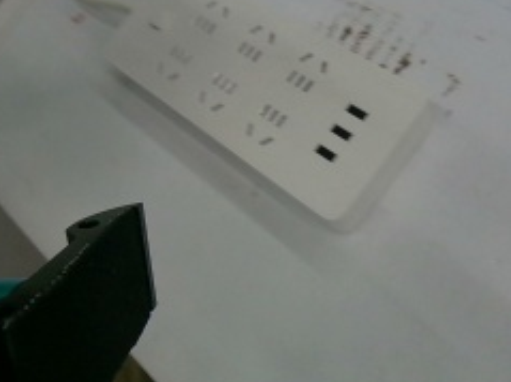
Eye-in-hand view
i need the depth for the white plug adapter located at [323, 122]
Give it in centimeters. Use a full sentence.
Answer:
The camera is separated from the white plug adapter located at [323, 122] by 25 cm.
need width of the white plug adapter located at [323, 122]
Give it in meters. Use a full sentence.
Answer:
The estimated width of the white plug adapter located at [323, 122] is 0.09 m.
